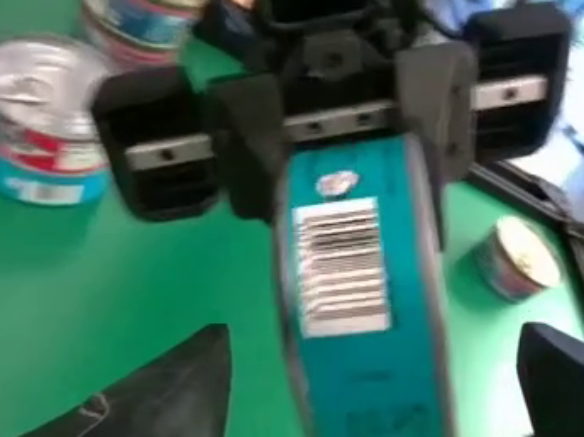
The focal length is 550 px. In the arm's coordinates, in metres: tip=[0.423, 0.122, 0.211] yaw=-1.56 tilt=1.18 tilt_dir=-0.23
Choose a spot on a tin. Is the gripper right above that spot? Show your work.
Tin: at (39, 73)
Where the gripper would land: (368, 369)
Gap right in the image ≈ -0.123 m
Gap up in the image ≈ 0.225 m
Image right, in the arm's axes = (cos(yaw), sin(yaw)) = (cos(-1.56), sin(-1.56)) = (0.011, -1.000)
Image up, in the arm's axes = (-sin(yaw), cos(yaw)) = (1.000, 0.011)
Move = gap right · image right + gap up · image up = -0.123 · (0.011, -1.000) + 0.225 · (1.000, 0.011) = (0.224, 0.125) m
Goal = tip + move = (0.423, 0.122) + (0.224, 0.125) = (0.647, 0.247) m
Length of the move = √(0.224² + 0.125²) = 0.257 m
Lined up (within 0.02 m)? 0.257 ≥ 0.02, so no
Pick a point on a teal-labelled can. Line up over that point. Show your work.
Teal-labelled can: at (356, 227)
Where the gripper would land: (368, 369)
Gap right in the image ≈ -0.012 m
Gap up in the image ≈ 0.021 m
Image right, in the arm's axes = (cos(yaw), sin(yaw)) = (cos(-1.56), sin(-1.56)) = (0.011, -1.000)
Image up, in the arm's axes = (-sin(yaw), cos(yaw)) = (1.000, 0.011)
Move = gap right · image right + gap up · image up = -0.012 · (0.011, -1.000) + 0.021 · (1.000, 0.011) = (0.021, 0.012) m
Goal = tip + move = (0.423, 0.122) + (0.021, 0.012) = (0.444, 0.134) m
Length of the move = √(0.021² + 0.012²) = 0.024 m
Lined up before the move (within 0.02 m)? 0.024 ≥ 0.02, so no
